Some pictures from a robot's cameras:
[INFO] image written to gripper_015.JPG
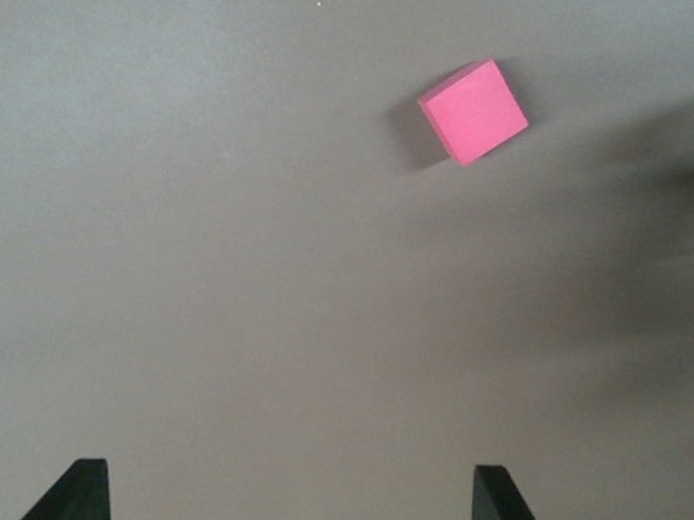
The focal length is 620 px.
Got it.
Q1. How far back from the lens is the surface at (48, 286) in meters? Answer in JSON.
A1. {"answer_m": 0.588}

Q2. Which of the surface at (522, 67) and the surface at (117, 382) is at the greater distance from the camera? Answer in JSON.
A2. {"answer": "surface at (117, 382)"}

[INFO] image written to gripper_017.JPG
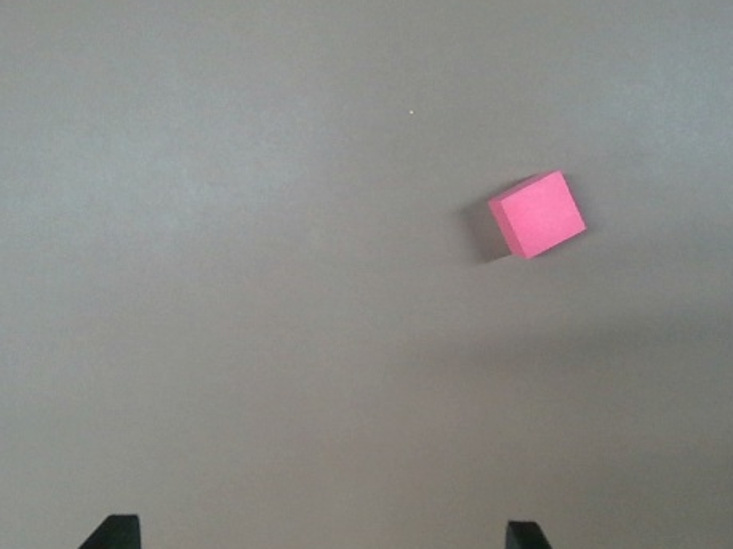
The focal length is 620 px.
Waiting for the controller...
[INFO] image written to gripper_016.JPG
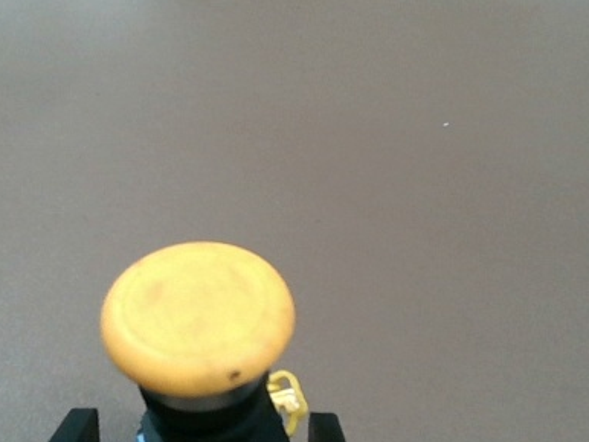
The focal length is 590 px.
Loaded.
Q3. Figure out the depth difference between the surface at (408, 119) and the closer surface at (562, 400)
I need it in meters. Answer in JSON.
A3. {"answer_m": 0.135}

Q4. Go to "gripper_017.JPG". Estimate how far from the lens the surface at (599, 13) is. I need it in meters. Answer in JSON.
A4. {"answer_m": 0.599}

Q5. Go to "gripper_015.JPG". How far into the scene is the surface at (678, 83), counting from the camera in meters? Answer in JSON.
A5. {"answer_m": 0.532}

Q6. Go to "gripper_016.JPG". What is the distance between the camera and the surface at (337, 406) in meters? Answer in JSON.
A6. {"answer_m": 0.186}

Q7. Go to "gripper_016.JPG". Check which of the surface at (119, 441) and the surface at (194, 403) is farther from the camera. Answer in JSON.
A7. {"answer": "surface at (119, 441)"}

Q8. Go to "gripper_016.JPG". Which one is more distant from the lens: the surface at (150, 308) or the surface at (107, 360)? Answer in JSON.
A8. {"answer": "surface at (107, 360)"}

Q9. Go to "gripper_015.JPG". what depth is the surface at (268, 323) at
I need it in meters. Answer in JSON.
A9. {"answer_m": 0.598}

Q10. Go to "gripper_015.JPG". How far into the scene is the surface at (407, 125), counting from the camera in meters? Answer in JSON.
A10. {"answer_m": 0.542}

